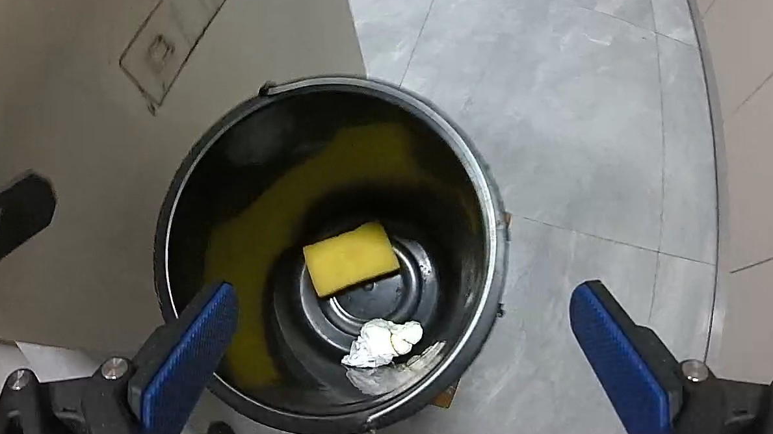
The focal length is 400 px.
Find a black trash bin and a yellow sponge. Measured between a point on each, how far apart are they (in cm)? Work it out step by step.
Black trash bin: pixel (313, 158), depth ≈ 35.9 cm
Yellow sponge: pixel (357, 255), depth ≈ 45.0 cm
Offset in the image plane ≈ 11.4 cm
Depth offset = 45.0 − 35.9 = 9.1 cm
Total distance = √(offset in the image plane² + depth offset²) = √(11.4² + 9.1²) = 14.6 cm
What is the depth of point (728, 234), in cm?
77.2
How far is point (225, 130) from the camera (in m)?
0.279
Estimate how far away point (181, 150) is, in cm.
39.0
